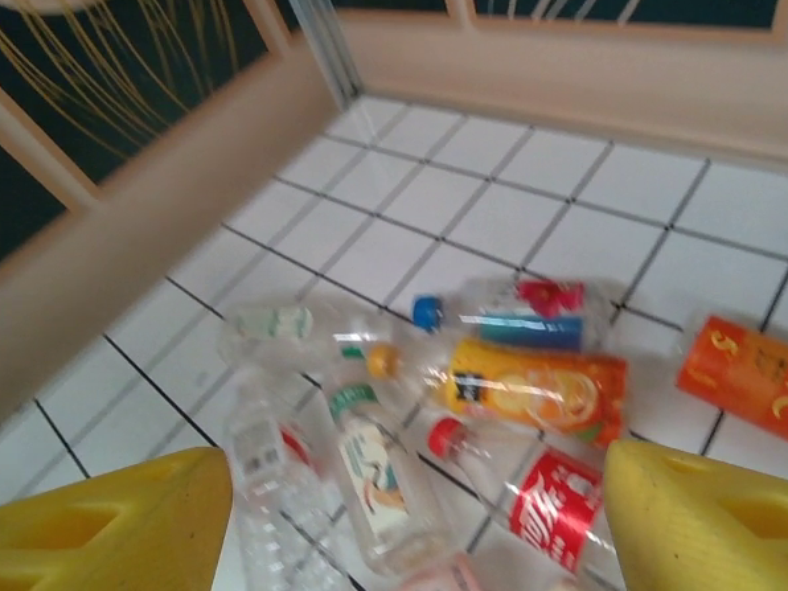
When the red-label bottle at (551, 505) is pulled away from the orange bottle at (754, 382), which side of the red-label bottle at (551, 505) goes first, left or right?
left
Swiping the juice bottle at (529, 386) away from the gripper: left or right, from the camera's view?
right
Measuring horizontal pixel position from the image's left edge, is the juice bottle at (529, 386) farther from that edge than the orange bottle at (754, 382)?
no
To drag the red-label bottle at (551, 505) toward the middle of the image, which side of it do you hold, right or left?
left
